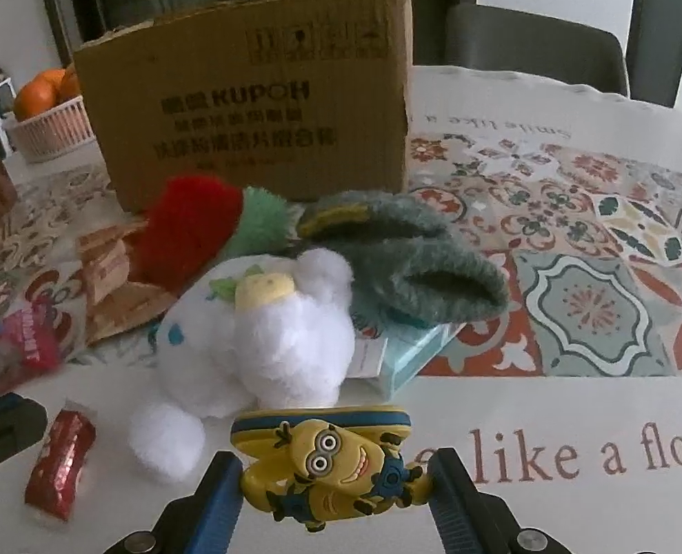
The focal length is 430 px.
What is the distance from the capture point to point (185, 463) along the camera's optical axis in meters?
0.159

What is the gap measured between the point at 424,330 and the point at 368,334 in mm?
26

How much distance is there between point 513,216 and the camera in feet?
0.983

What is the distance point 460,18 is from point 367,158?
55.3 cm

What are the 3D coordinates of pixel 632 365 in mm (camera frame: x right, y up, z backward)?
(166, -43, -197)

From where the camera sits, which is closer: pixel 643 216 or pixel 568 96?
pixel 643 216

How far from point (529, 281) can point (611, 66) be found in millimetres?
707

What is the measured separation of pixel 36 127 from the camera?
0.462 m

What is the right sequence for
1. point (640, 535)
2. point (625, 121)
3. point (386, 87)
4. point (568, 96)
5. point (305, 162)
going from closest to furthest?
1. point (640, 535)
2. point (386, 87)
3. point (305, 162)
4. point (625, 121)
5. point (568, 96)

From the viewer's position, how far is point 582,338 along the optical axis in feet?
0.700

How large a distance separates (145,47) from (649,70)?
10.600 feet

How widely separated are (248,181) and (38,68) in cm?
180.9

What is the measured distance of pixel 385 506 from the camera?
0.094 metres

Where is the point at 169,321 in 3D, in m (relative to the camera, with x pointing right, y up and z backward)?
(-0.076, -0.018, -0.177)

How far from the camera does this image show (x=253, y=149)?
0.289 metres

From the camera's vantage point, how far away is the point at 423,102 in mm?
491

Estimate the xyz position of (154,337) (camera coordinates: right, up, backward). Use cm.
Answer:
(-10.9, -3.3, -23.0)

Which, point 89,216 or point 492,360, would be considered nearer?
point 492,360

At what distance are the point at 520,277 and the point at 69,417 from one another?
0.270 m

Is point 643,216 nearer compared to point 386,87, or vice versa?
point 386,87

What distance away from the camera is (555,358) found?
0.205 metres

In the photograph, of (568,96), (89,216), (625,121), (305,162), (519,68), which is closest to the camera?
(305,162)

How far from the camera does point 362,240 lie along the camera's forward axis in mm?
190
